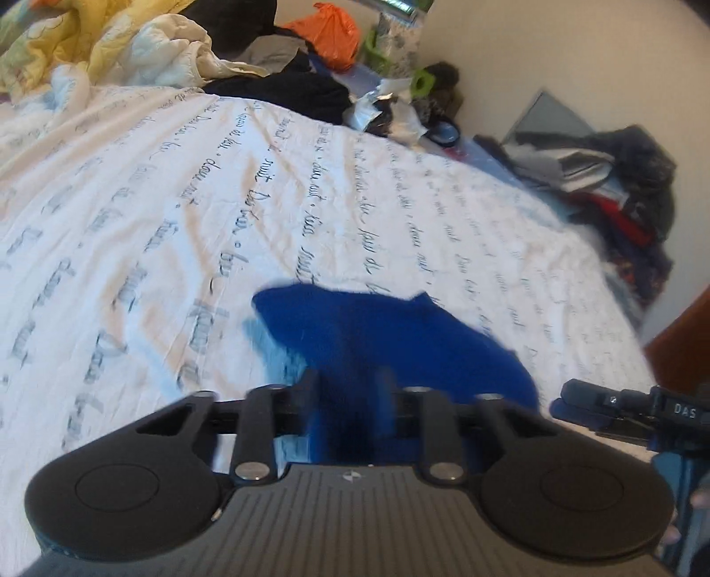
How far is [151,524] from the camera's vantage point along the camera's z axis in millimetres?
39

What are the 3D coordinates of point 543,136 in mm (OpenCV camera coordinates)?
(1196, -995, 1606)

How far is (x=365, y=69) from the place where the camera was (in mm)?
1132

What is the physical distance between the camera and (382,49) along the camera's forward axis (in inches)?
70.12

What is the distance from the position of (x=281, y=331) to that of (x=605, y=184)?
181.3 cm

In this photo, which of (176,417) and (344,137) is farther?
(344,137)

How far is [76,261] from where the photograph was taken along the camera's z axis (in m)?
0.191

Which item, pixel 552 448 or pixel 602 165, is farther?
pixel 602 165

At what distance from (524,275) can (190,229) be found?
454 millimetres

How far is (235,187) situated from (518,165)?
1.827 meters

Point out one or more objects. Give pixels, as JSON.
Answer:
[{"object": "small royal-blue knit garment", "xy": [399, 337]}]

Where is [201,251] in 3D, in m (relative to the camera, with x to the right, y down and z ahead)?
(-0.122, -0.038, 0.251)

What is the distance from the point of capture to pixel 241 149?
14.80 inches

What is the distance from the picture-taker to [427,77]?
2.054 metres

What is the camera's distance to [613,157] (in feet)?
3.824

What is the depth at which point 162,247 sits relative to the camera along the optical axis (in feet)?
0.777

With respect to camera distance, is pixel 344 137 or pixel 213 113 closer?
pixel 213 113

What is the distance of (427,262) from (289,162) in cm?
21.6
